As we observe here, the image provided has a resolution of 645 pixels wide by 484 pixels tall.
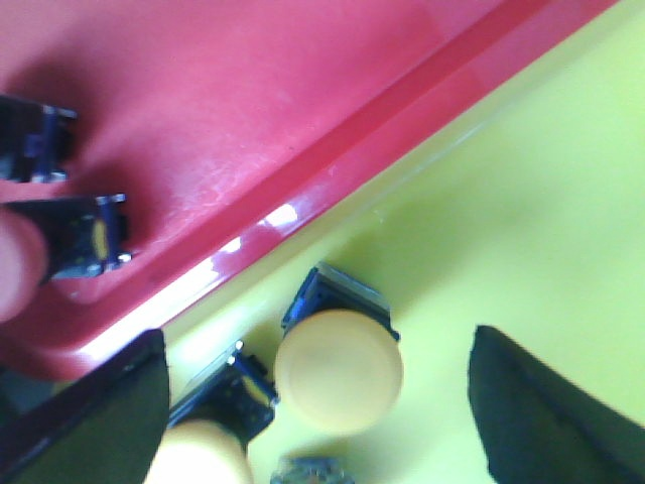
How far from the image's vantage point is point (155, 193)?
0.704ft

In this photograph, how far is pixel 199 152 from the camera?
0.695 ft

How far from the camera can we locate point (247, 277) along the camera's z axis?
0.219 metres

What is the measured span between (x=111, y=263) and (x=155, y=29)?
0.096 m

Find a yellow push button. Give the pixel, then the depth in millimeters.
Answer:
[339, 367], 148 millimeters

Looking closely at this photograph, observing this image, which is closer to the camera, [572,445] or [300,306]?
[572,445]

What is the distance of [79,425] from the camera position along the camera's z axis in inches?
2.96

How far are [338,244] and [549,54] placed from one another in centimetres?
11.6

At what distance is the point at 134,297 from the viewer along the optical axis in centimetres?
19.9

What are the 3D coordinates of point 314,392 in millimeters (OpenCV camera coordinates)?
(-1, 49, 149)

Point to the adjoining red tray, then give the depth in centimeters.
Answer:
(202,121), 21.0 centimeters

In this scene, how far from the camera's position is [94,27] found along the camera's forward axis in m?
0.204

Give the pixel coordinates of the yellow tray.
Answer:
(524, 202)

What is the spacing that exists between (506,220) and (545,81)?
2.32 inches

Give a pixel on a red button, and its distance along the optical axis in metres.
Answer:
[20, 261], 0.143 metres

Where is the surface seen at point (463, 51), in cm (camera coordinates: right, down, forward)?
(5.4, -6.6, 18.6)

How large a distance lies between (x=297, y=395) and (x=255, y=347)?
0.258 feet

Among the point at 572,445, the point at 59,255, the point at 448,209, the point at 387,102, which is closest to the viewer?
the point at 572,445

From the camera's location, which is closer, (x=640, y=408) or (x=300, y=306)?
(x=300, y=306)

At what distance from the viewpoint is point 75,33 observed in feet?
0.672

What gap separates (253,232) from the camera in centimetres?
18.7
